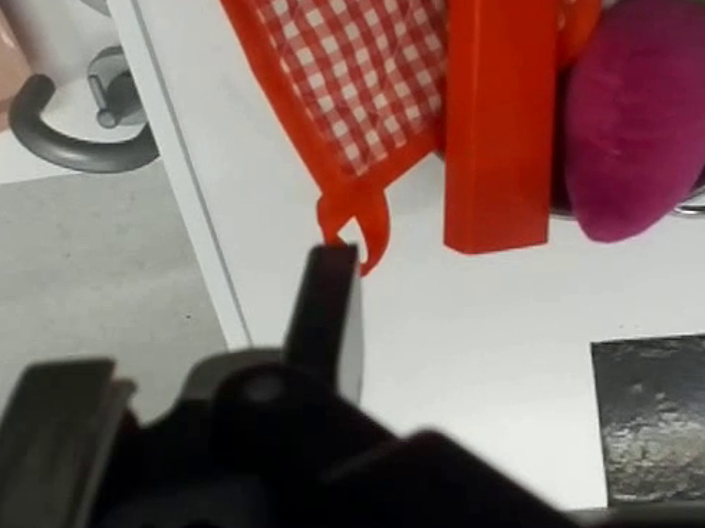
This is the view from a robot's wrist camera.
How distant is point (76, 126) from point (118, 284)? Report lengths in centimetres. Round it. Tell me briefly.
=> Straight-line distance, point (118, 284) to point (76, 126): 68 cm.
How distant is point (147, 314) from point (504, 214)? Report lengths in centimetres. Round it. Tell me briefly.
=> Straight-line distance, point (504, 214) to point (147, 314): 124 cm.
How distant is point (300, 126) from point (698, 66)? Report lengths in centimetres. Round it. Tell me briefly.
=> Straight-line distance, point (698, 66) to point (300, 126): 11 cm.
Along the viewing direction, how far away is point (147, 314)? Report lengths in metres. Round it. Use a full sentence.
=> Point (147, 314) lies at roughly 1.49 m from the camera.
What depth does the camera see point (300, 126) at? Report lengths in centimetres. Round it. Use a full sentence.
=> In camera coordinates, point (300, 126) has a depth of 29 cm.
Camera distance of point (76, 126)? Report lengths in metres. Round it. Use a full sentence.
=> The z-distance from the camera to point (76, 126) is 0.81 m.
